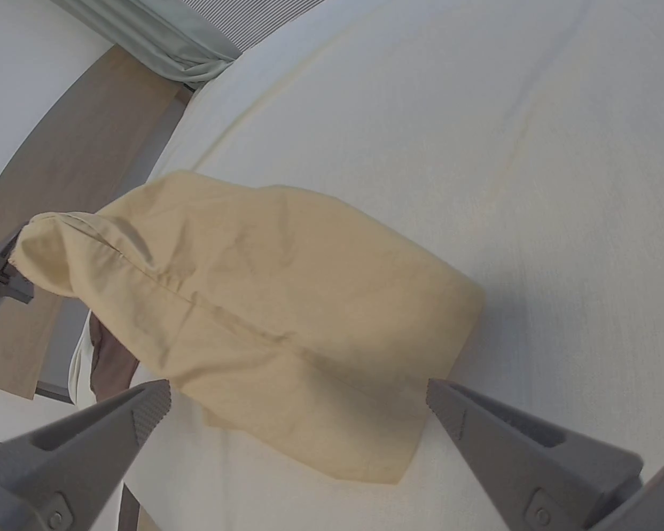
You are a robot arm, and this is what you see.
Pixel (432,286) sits 175 millimetres from the camera.
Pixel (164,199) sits 241 millimetres from the camera.
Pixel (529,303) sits 164 millimetres from the camera.
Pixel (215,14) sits 866 millimetres from the camera.
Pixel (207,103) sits 839 millimetres from the camera.
